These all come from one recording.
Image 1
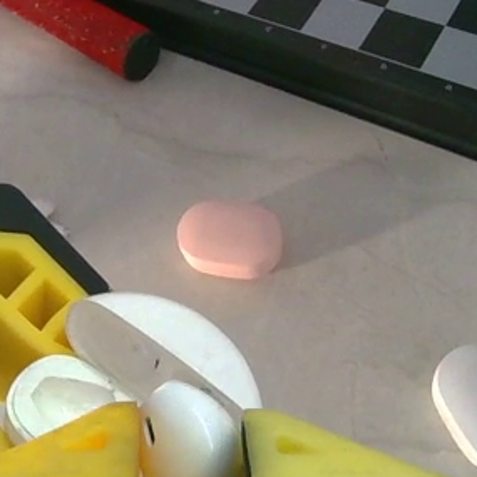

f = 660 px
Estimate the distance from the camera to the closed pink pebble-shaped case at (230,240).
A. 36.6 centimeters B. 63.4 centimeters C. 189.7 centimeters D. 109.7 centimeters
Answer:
A
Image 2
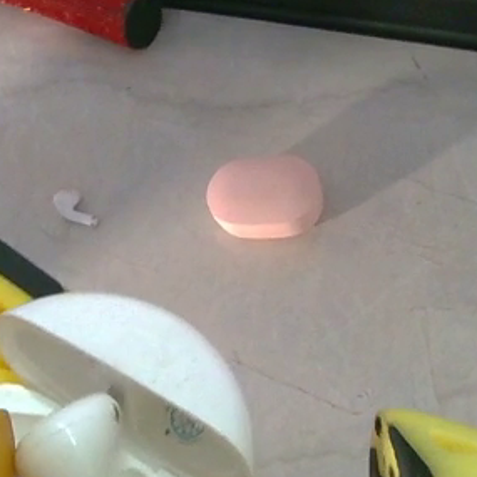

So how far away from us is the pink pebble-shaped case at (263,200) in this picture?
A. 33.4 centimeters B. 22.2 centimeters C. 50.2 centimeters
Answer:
A
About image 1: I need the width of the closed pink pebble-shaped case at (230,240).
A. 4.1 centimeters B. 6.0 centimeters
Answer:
B
